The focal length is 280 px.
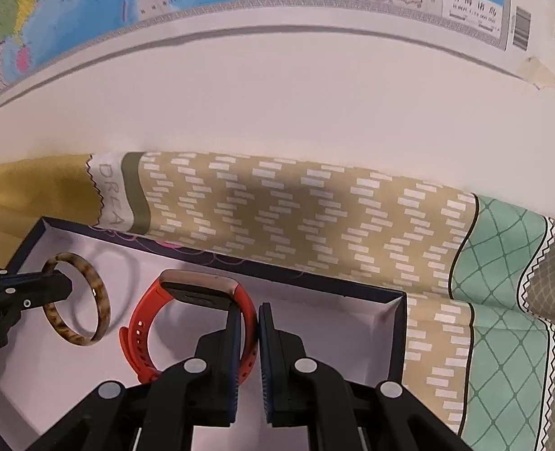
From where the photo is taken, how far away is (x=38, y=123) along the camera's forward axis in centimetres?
22.4

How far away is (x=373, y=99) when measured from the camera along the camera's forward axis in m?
0.156

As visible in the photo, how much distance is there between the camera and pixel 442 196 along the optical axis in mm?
171

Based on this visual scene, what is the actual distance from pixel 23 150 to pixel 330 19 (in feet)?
1.367

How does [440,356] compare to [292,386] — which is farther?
[440,356]

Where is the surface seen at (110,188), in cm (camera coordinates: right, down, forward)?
(-16.3, -3.9, 23.8)

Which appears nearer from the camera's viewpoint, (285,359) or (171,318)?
(285,359)

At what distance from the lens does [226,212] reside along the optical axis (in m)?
0.222

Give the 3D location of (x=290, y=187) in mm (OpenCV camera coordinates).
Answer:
(9, -26, 193)

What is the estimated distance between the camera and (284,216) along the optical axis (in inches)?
8.21

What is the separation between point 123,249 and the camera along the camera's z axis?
17.8cm

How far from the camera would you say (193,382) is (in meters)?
0.068

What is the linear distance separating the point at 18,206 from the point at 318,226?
0.407 m

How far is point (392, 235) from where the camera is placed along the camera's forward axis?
0.637 ft

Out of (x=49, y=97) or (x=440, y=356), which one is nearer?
(x=440, y=356)

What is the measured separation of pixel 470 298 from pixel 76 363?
30.4 cm

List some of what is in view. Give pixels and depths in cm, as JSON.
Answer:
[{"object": "orange watch", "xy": [150, 308], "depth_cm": 12.7}]

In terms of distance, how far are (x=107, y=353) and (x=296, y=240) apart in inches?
6.37
